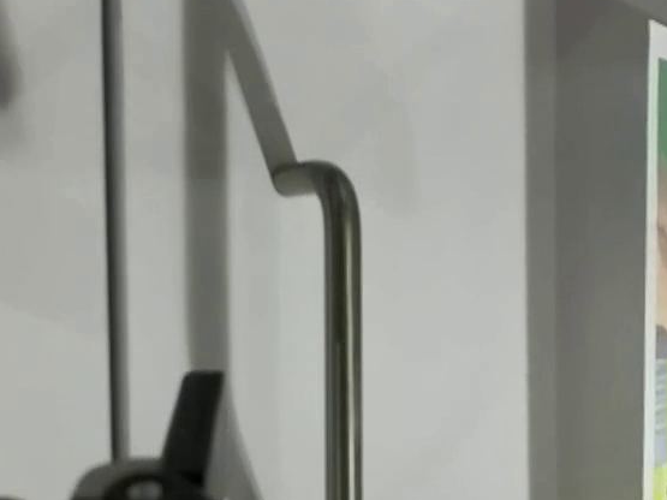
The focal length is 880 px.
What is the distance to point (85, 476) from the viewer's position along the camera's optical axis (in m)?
0.162

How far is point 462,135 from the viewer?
229 mm

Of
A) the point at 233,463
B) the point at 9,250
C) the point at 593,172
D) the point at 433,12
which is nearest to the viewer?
the point at 9,250

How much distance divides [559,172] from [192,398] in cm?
13.9

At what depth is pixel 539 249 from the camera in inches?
9.45

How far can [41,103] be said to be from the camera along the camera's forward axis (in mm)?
178

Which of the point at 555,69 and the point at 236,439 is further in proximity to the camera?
the point at 555,69

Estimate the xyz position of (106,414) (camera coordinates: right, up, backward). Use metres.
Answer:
(-0.048, -0.035, -0.182)

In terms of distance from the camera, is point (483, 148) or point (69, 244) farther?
point (483, 148)

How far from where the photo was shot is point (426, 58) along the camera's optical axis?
0.224 m

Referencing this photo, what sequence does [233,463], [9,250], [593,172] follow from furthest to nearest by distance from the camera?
[593,172] → [233,463] → [9,250]

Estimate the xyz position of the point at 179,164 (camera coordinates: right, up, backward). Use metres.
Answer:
(-0.034, 0.019, -0.192)

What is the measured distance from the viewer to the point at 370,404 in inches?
8.41

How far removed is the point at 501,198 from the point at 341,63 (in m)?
0.057

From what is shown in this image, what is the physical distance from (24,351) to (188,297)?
0.036 m

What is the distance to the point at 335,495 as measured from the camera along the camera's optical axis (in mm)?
182

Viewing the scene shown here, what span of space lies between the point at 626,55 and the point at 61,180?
0.530ft

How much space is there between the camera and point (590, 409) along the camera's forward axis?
24.6 centimetres

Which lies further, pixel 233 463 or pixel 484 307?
pixel 484 307

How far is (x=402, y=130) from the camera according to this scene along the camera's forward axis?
0.220 metres

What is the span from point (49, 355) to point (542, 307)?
0.429 feet

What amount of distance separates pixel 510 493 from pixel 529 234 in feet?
0.226

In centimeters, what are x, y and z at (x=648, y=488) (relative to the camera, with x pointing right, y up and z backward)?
(8.0, -6.1, -22.6)
